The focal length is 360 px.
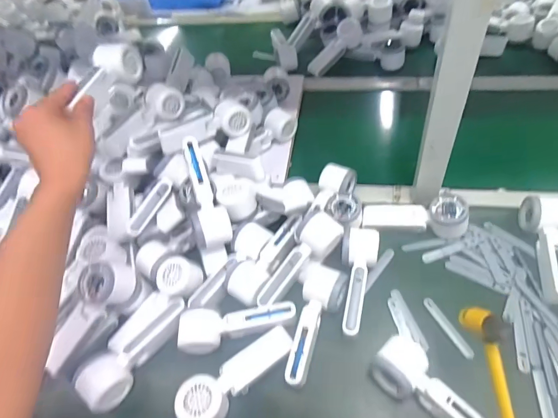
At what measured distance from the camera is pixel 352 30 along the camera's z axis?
0.884 metres

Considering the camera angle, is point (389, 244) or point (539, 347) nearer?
point (539, 347)

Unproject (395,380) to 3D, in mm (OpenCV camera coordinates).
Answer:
(145, 213, 438)

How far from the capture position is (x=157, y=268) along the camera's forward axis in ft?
1.882

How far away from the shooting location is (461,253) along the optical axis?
0.553m

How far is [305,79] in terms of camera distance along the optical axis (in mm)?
877

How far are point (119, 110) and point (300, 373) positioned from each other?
0.556m

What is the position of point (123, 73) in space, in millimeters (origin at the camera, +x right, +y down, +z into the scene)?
(-233, -204, 562)

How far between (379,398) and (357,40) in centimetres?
79.9

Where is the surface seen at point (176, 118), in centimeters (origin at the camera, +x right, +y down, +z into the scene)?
(-18.8, -16.7, 68.6)

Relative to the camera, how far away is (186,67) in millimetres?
824

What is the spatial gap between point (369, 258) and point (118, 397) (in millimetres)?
395

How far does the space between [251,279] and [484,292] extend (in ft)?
1.153

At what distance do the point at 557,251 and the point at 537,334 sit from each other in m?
0.123

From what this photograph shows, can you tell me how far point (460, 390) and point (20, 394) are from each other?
493 millimetres

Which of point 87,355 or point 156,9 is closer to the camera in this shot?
point 87,355

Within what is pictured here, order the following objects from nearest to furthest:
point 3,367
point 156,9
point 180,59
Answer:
point 3,367
point 180,59
point 156,9

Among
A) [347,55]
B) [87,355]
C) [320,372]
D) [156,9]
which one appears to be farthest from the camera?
[156,9]

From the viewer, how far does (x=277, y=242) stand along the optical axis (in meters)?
0.577

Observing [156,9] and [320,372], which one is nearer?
[320,372]

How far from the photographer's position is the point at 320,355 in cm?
48.9

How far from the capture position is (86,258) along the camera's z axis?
556mm

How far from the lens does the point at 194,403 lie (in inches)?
17.67
